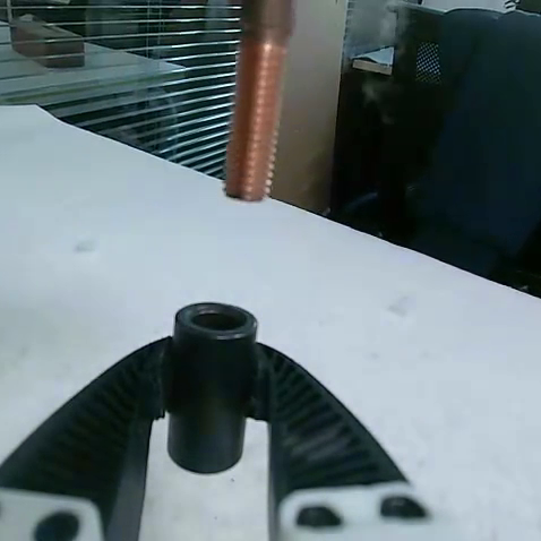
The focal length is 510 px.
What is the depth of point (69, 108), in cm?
82.2
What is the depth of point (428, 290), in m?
0.40
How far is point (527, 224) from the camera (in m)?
0.44
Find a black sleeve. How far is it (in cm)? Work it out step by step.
Position in the image: (209, 386)
Opposite edges: (198, 472), (218, 303)
Span in pixels = sqrt((218 - 198)^2 + (472 - 303)^2) = 170 px
True span: about 4.1 cm
Depth = focal length * true span / span in pixels = 510 * 4.1 / 170 = 12.3 cm
